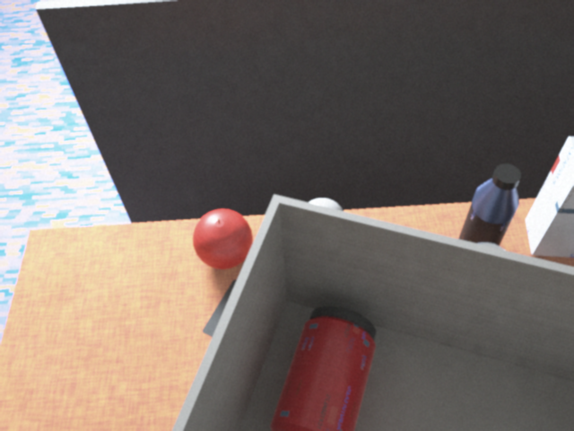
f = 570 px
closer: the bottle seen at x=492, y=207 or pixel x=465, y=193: the bottle seen at x=492, y=207
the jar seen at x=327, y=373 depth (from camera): 61.1 cm
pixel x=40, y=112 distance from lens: 216.0 cm
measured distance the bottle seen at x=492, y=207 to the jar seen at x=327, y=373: 28.4 cm
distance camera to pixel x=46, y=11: 94.6 cm
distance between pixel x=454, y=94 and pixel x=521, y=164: 30.8 cm
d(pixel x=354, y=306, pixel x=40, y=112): 183.8 cm
